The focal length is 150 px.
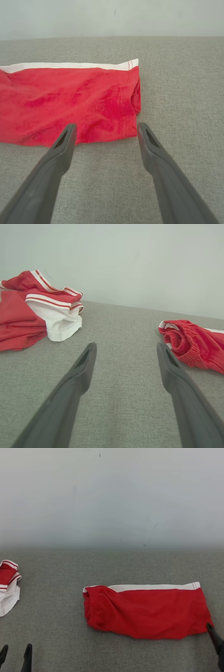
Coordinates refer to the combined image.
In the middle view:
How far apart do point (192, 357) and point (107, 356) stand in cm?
13.7

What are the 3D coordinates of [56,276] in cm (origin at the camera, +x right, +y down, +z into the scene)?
(-20.3, -21.9, 57.5)

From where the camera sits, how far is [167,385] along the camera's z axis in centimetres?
8.1

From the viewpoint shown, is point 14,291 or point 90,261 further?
point 90,261

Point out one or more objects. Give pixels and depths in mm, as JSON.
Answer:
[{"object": "grey fabric worktop", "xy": [119, 317], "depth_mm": 375}, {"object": "crumpled red-and-white garment", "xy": [25, 314], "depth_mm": 262}]

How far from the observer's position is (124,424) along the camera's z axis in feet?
0.607

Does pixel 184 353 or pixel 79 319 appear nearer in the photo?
pixel 184 353

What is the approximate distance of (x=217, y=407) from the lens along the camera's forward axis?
20.7cm

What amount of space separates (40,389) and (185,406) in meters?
0.199

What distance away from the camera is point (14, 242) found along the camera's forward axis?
0.518 meters

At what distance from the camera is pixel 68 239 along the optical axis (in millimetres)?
506

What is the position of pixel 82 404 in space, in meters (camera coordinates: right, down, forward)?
(-0.037, 0.087, 0.199)

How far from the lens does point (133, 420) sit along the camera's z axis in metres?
0.189

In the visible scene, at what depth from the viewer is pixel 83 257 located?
0.533m

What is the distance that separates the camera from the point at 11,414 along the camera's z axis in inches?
7.36

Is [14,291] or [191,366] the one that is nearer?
[191,366]

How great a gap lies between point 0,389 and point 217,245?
0.699 meters

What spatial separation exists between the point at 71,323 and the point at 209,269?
54.4cm
